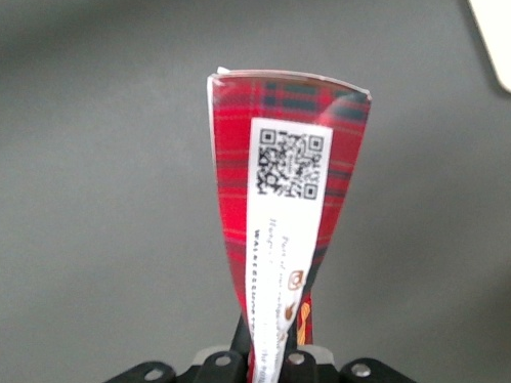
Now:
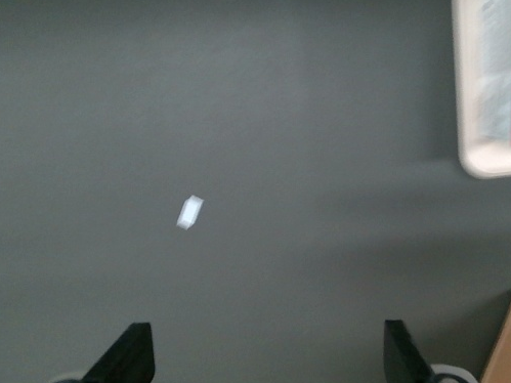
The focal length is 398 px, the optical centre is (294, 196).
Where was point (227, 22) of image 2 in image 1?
[239, 34]
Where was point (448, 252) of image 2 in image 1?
out of view
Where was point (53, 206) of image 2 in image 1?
[122, 274]
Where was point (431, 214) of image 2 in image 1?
[488, 148]
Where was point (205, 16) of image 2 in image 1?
[216, 36]
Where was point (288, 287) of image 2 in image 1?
[378, 267]
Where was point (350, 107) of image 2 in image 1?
[381, 74]
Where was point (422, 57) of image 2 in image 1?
[431, 7]
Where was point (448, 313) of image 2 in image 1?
out of view
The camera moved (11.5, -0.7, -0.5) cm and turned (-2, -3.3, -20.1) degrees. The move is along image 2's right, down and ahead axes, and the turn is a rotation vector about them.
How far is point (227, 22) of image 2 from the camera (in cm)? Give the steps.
In image 1: (239, 34)
Lens distortion: small
With the camera's turn undone = (239, 34) rotated by (2, 3.3, 20.1) degrees = (323, 13)
Disparity in x = 323 − 227 = 96 px
Pixels from centre = 323 − 294 = 29 px
Depth = (focal length × move right − pixels from centre × move ahead) ÷ disparity = (398 × 11.5 − 29 × (-0.5)) ÷ 96 = (4577 − (-14.5)) ÷ 96 = 4591.5 ÷ 96 = 47.8 cm
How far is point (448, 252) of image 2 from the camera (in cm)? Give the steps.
In image 1: out of view, so can't triangulate
Depth by eye ≈ 50.8 cm
